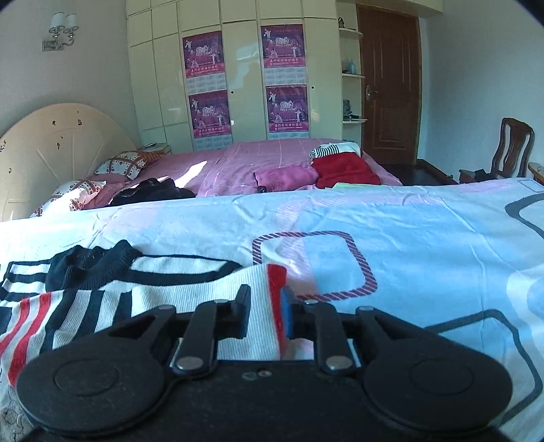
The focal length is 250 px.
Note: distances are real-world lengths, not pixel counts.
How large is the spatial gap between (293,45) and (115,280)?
2.424 metres

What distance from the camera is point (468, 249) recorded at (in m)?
0.223

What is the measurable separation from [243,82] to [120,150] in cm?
128.3

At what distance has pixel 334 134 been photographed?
7.623 ft

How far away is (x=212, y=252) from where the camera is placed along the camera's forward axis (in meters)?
0.272

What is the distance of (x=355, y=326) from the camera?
0.269 ft

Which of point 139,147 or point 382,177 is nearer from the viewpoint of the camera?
point 382,177

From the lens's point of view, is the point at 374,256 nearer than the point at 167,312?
No

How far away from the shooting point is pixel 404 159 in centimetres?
283.5

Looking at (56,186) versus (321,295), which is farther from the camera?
(56,186)

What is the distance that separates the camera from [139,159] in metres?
1.620

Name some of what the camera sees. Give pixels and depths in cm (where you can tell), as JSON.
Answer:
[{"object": "wooden chair", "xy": [510, 149]}, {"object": "pink bed", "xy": [265, 159], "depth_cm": 138.5}, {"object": "black garment", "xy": [153, 190], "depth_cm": 96.9}]

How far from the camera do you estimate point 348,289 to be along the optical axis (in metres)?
0.206

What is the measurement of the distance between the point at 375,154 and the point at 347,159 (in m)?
2.005

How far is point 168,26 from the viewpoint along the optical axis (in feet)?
5.569

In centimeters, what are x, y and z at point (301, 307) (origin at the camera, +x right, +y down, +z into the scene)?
(1.4, 3.0, 10.0)

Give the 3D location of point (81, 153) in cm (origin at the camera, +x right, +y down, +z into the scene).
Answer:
(-132.8, -56.1, 140.7)

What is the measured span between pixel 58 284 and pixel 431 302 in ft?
1.282
